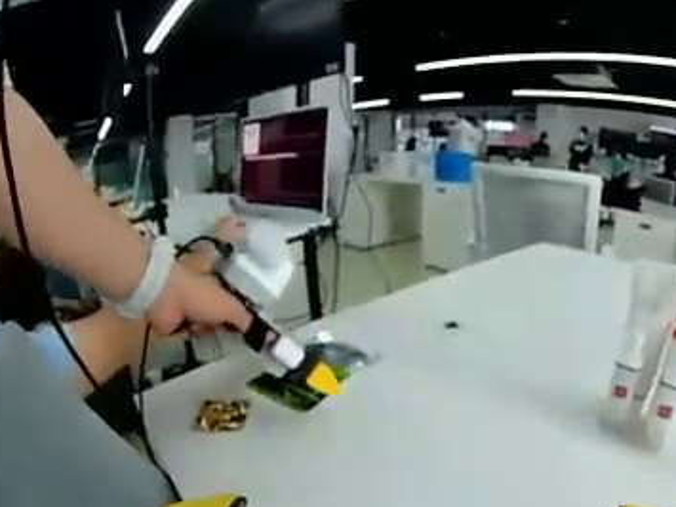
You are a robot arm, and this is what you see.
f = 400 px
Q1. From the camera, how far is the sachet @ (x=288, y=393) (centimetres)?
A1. Roughly 46.4 centimetres.

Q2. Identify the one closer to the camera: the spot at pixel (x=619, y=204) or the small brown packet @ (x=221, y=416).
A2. The small brown packet @ (x=221, y=416), it seems.

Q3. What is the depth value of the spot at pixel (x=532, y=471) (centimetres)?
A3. 29.4 centimetres, roughly.

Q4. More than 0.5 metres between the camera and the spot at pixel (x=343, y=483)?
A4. no

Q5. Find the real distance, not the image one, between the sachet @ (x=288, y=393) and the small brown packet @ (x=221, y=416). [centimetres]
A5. About 8.7 centimetres.

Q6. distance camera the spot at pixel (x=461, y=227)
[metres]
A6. Somewhere near 2.941 metres.

